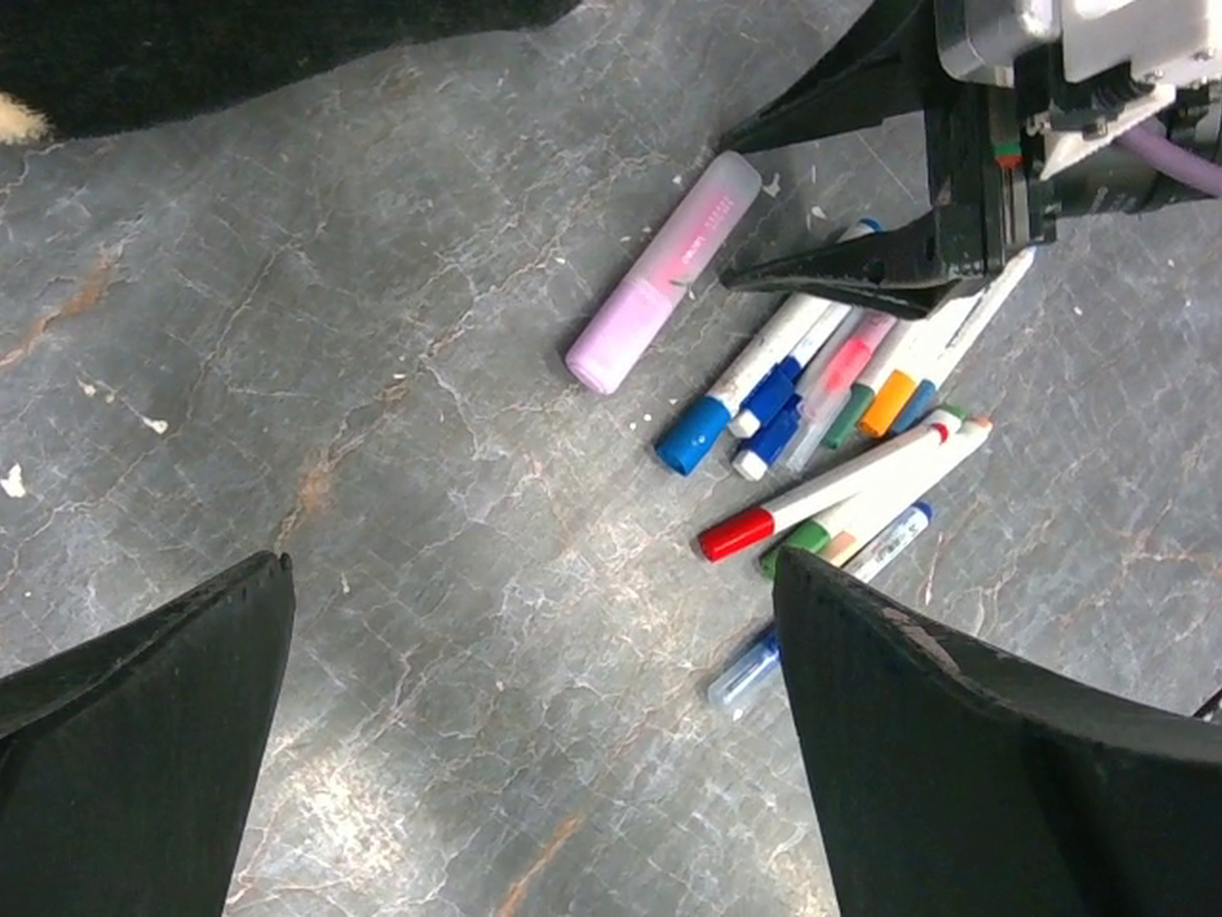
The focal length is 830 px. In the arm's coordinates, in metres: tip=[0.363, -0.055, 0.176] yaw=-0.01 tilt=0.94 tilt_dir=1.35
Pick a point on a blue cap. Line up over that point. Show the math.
Blue cap: pixel (692, 434)
Spot straight below the gripper: (412, 525)
Offset right in the picture ≈ 0.110 m
Offset up in the picture ≈ 0.034 m
Picture right, in the arm's axes = (cos(yaw), sin(yaw)) = (cos(-0.01), sin(-0.01)) = (1.000, -0.010)
Picture up, in the arm's axes = (-sin(yaw), cos(yaw)) = (0.010, 1.000)
Move = offset right × picture right + offset up × picture up = 0.110 × (1.000, -0.010) + 0.034 × (0.010, 1.000) = (0.110, 0.033) m
New position = tip + move = (0.363, -0.055) + (0.110, 0.033) = (0.473, -0.022) m
Distance to move = √(0.110² + 0.033²) = 0.115 m
Lined up already (within 0.02 m)? 0.115 ≥ 0.02, so no
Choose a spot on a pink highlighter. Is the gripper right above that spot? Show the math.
Pink highlighter: pixel (625, 325)
Spot straight below the gripper: (412, 525)
Offset right in the picture ≈ 0.078 m
Offset up in the picture ≈ 0.075 m
Picture right, in the arm's axes = (cos(yaw), sin(yaw)) = (cos(-0.01), sin(-0.01)) = (1.000, -0.010)
Picture up, in the arm's axes = (-sin(yaw), cos(yaw)) = (0.010, 1.000)
Move = offset right × picture right + offset up × picture up = 0.078 × (1.000, -0.010) + 0.075 × (0.010, 1.000) = (0.079, 0.074) m
New position = tip + move = (0.363, -0.055) + (0.079, 0.074) = (0.442, 0.019) m
Distance to move = √(0.079² + 0.074²) = 0.108 m
Lined up (within 0.02 m)? 0.108 ≥ 0.02, so no
